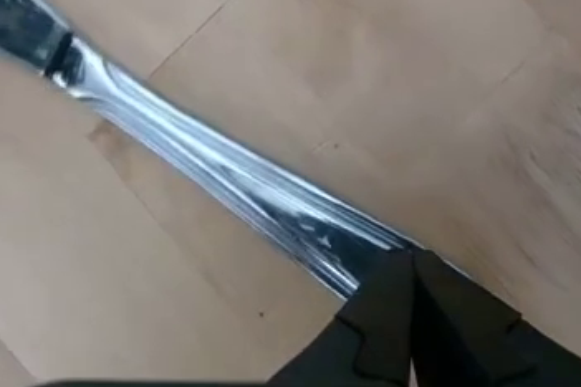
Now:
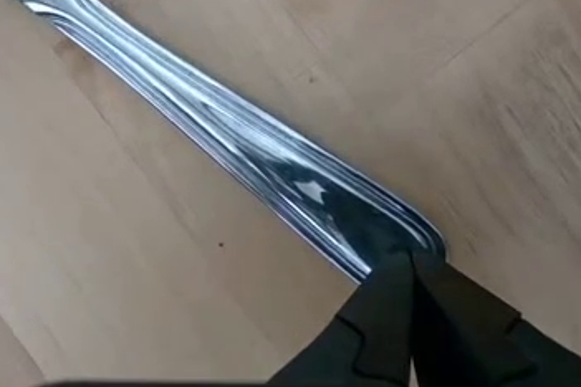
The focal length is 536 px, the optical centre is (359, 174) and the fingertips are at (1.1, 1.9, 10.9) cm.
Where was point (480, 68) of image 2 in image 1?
[501, 119]
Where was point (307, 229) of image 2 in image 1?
[335, 281]
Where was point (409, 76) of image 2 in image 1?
[430, 132]
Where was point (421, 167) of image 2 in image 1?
[451, 221]
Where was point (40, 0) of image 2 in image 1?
[81, 86]
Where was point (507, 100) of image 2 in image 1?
[530, 147]
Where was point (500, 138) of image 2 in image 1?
[528, 186]
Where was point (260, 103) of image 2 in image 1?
[285, 165]
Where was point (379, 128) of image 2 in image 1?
[406, 186]
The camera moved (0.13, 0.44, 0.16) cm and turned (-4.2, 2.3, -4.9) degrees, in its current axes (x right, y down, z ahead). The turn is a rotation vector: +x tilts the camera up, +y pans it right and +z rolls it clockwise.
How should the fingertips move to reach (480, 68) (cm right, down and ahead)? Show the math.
In image 1: (501, 119)
Lens distortion: small
With the camera's turn undone = (501, 119) rotated by (4.2, -2.3, 4.9) degrees = (485, 91)
Parallax in y = 91 - 68 = 23 px
Pixels from centre = 91 - 174 = -83 px
Depth = (focal length * move down - pixels from centre * move ahead) / parallax = (536 * 0.44 - (-83) * 0.16) / 23 = (235.84 - (-13.28)) / 23 = 249.12 / 23 = 10.8 cm
Right of the camera = (x - centre x) * depth / focal length = (480 - 359) * 10.8 / 536 = 2.4 cm
Down from the camera = (y - centre y) * depth / focal length = (68 - 174) * 10.8 / 536 = -2.1 cm
From the fingertips = (right, down, depth) - fingertips = (2.4, -2.1, 10.8) - (1.1, 1.9, 10.9) = (1.3, -4.0, -0.1) cm
Between the fingers? no
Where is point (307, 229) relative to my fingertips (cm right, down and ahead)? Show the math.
In image 1: (335, 281)
Lens distortion: small
With the camera's turn undone = (335, 281) rotated by (4.2, -2.3, 4.9) degrees = (306, 238)
Parallax in y = 238 - 229 = 9 px, too small to triangulate
Estimated depth ≈ 11.2 cm
Right of the camera = (x - centre x) * depth / focal length = (307 - 359) * 11.2 / 536 = -1.1 cm
Down from the camera = (y - centre y) * depth / focal length = (229 - 174) * 11.2 / 536 = 1.1 cm
From the fingertips = (right, down, depth) - fingertips = (-1.1, 1.1, 11.2) - (1.1, 1.9, 10.9) = (-2.2, -0.8, 0.3) cm
Between the fingers? maybe
